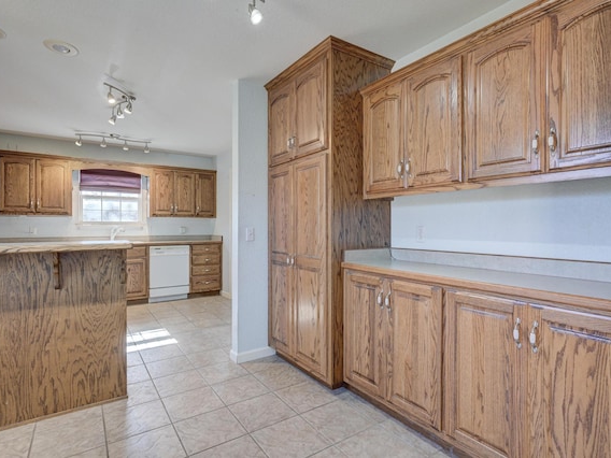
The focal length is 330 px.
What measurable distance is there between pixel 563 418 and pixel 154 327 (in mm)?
3931

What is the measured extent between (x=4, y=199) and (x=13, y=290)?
11.0 feet

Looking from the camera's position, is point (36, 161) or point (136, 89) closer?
point (136, 89)

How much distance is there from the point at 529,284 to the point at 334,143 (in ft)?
4.83

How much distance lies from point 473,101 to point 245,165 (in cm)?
190

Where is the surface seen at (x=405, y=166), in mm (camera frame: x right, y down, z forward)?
(647, -410, 2186)

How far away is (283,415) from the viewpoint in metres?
2.14

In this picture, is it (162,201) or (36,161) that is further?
(162,201)

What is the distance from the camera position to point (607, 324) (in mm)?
1227

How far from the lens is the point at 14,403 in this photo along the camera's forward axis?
2.03 metres

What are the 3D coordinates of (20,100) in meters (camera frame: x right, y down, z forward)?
(-2.91, -1.32, 3.34)

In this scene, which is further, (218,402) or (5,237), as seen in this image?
(5,237)

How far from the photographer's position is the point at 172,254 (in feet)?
17.6

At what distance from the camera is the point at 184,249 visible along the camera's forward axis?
5.46 meters

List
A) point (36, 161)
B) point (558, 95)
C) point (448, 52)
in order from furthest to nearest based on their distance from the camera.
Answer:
point (36, 161)
point (448, 52)
point (558, 95)

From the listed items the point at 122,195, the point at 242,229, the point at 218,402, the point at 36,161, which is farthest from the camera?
the point at 122,195

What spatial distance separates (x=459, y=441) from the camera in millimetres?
1699

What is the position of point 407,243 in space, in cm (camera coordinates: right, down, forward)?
(79, 11, 261)

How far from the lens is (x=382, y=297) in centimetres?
210

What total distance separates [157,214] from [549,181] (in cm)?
537

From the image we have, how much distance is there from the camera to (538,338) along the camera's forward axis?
140cm

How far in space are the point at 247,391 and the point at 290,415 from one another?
0.45 metres

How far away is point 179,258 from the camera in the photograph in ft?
17.7
